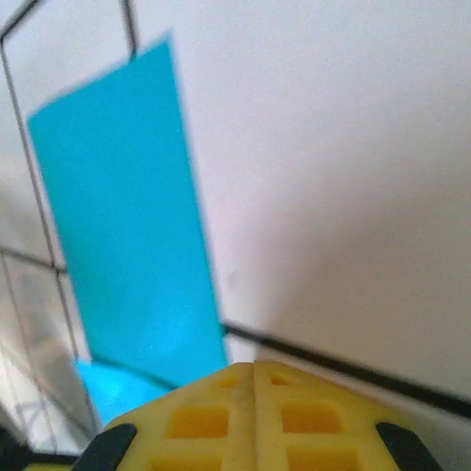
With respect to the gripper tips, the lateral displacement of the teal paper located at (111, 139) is 4.2 cm left.
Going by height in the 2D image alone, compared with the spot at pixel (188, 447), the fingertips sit higher.
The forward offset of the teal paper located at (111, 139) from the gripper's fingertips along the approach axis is 4.9 cm.
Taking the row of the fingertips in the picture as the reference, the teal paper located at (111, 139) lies above it.
